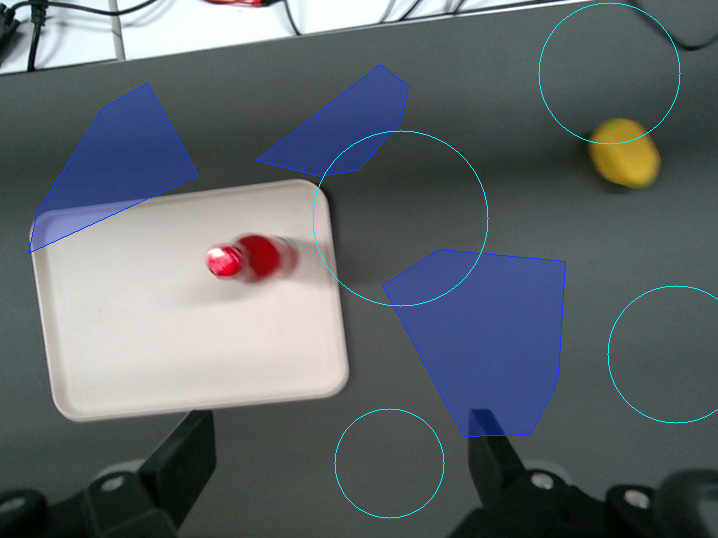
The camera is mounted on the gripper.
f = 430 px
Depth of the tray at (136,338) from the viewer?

Approximately 549 millimeters.

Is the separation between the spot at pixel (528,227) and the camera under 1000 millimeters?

yes

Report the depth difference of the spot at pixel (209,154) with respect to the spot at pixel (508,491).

The spot at pixel (209,154) sits 446 millimeters further back.

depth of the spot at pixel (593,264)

Approximately 527 millimeters.

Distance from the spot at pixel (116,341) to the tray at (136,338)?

About 28 millimeters.

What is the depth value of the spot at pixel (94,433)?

Depth: 554 millimeters.

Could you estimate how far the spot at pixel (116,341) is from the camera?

That's 550 millimeters.

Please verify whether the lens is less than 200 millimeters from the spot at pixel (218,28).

no

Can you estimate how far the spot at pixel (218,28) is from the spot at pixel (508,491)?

Straight line: 613 millimeters.

